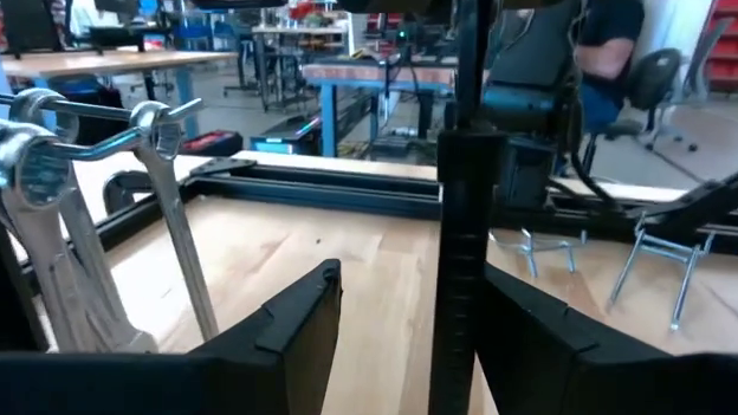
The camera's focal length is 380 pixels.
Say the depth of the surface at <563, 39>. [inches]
Depth: 12.9 in.
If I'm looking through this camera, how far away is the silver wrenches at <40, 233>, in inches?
The silver wrenches at <40, 233> sits about 4.1 in away.
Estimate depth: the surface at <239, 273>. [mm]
The surface at <239, 273> sits about 311 mm away.
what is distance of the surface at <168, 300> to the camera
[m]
Estimated at 0.278 m.
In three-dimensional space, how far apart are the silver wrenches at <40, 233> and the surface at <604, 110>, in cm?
It comes to 212.1 cm.
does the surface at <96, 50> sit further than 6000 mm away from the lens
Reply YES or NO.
NO
